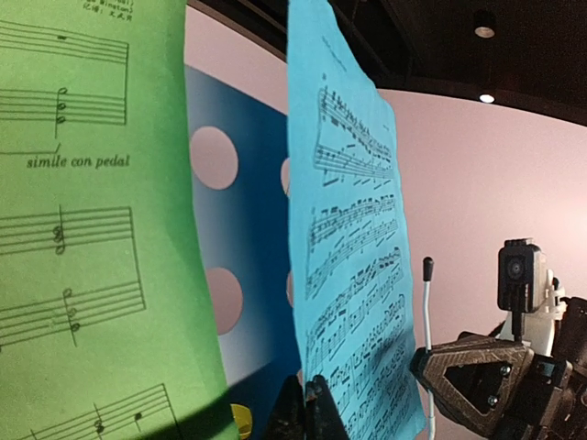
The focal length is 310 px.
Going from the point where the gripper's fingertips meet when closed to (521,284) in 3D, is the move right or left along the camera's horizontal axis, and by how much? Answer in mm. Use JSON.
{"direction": "right", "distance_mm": 155}

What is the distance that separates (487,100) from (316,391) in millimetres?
3644

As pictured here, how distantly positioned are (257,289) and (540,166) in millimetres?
677

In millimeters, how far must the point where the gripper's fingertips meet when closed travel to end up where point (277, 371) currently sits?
14

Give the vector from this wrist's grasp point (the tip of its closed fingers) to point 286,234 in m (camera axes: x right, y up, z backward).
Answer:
(-0.007, 0.051, -0.022)

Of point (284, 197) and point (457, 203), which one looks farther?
point (457, 203)

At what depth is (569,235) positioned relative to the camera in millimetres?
476

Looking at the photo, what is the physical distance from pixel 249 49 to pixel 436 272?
632 mm

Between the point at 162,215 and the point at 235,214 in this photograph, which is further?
the point at 235,214

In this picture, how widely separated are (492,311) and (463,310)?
0.066 metres

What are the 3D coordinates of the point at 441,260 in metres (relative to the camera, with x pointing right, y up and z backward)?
(0.312, -0.069, -0.638)

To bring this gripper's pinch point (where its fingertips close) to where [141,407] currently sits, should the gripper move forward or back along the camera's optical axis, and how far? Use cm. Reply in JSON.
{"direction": "back", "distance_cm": 3.4}

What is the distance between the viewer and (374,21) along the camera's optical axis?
249.1 cm

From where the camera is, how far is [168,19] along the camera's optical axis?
2.81 inches

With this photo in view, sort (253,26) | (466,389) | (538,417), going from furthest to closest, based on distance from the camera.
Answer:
(253,26), (466,389), (538,417)

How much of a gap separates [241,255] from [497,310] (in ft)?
2.190

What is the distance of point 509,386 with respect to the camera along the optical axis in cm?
15.0

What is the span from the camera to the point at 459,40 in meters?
2.186

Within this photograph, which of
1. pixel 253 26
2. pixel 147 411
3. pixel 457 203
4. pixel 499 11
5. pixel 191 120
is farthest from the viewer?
pixel 253 26

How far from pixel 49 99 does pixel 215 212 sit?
0.055 metres

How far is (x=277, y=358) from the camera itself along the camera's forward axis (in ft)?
0.339

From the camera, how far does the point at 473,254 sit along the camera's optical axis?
59.8 centimetres

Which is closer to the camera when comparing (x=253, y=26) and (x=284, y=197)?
(x=284, y=197)

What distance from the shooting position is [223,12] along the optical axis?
2201mm

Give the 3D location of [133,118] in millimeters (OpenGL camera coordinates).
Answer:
(-41, 27, -65)

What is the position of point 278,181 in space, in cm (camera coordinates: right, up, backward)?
(-0.9, 1.8, -11.3)

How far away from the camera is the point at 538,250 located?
172 mm
